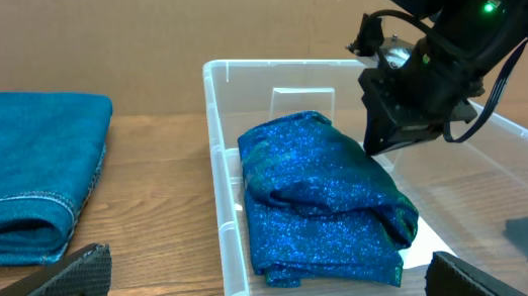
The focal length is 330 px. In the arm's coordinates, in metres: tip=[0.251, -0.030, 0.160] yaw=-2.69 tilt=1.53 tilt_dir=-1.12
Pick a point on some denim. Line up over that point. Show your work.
Denim: at (24, 148)
Spot straight below the gripper: below the image
Gap right in the image ≈ -0.269 m
Gap up in the image ≈ 0.254 m
Image right, in the arm's axes = (cos(yaw), sin(yaw)) = (cos(-2.69), sin(-2.69)) = (-0.900, -0.436)
Image up, in the arm's axes = (-sin(yaw), cos(yaw)) = (0.436, -0.900)
Move = gap right * image right + gap up * image up = -0.269 * (-0.900, -0.436) + 0.254 * (0.436, -0.900) = (0.353, -0.111) m
New position = tip + move = (0.251, -0.030) + (0.353, -0.111) = (0.604, -0.141) m
Length of the move = sqrt(0.353^2 + (-0.111)^2) = 0.370 m
Lined up before moving (within 0.02 m)? 0.370 >= 0.02, so no
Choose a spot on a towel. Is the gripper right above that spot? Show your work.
Towel: at (332, 217)
Spot straight below the gripper: below the image
Gap right in the image ≈ 0.064 m
Gap up in the image ≈ 0.160 m
Image right, in the arm's axes = (cos(yaw), sin(yaw)) = (cos(-2.69), sin(-2.69)) = (-0.900, -0.436)
Image up, in the arm's axes = (-sin(yaw), cos(yaw)) = (0.436, -0.900)
Move = gap right * image right + gap up * image up = 0.064 * (-0.900, -0.436) + 0.160 * (0.436, -0.900) = (0.012, -0.172) m
New position = tip + move = (0.251, -0.030) + (0.012, -0.172) = (0.263, -0.202) m
Length of the move = sqrt(0.012^2 + (-0.172)^2) = 0.172 m
Lined up (within 0.02 m)? 0.172 >= 0.02, so no
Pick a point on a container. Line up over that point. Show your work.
Container: at (490, 181)
Spot straight below the gripper: below the image
Gap right in the image ≈ 0.230 m
Gap up in the image ≈ 0.205 m
Image right, in the arm's axes = (cos(yaw), sin(yaw)) = (cos(-2.69), sin(-2.69)) = (-0.900, -0.436)
Image up, in the arm's axes = (-sin(yaw), cos(yaw)) = (0.436, -0.900)
Move = gap right * image right + gap up * image up = 0.230 * (-0.900, -0.436) + 0.205 * (0.436, -0.900) = (-0.118, -0.285) m
New position = tip + move = (0.251, -0.030) + (-0.118, -0.285) = (0.133, -0.315) m
Length of the move = sqrt((-0.118)^2 + (-0.285)^2) = 0.308 m
Lined up before moving (within 0.02 m)? 0.308 >= 0.02, so no
